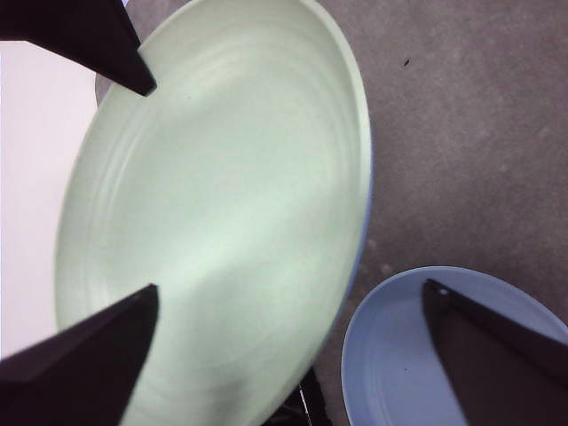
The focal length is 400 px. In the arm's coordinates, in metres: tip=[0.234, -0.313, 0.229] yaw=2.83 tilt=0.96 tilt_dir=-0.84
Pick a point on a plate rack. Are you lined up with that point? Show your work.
Plate rack: pixel (297, 411)
Spot straight below the gripper: (306, 293)
Offset right in the picture: about -0.213 m
Offset up in the picture: about -0.153 m
Picture right, in the arm's axes = (cos(yaw), sin(yaw)) = (cos(2.83), sin(2.83)) = (-0.952, 0.307)
Picture up, in the arm's axes = (-sin(yaw), cos(yaw)) = (-0.307, -0.952)
Move = offset right * picture right + offset up * picture up = -0.213 * (-0.952, 0.307) + (-0.153) * (-0.307, -0.952) = (0.250, 0.080) m
New position = tip + move = (0.234, -0.313) + (0.250, 0.080) = (0.484, -0.233) m
Length of the move = sqrt(0.250^2 + 0.080^2) = 0.262 m
Lined up (within 0.02 m)? 0.262 >= 0.02, so no
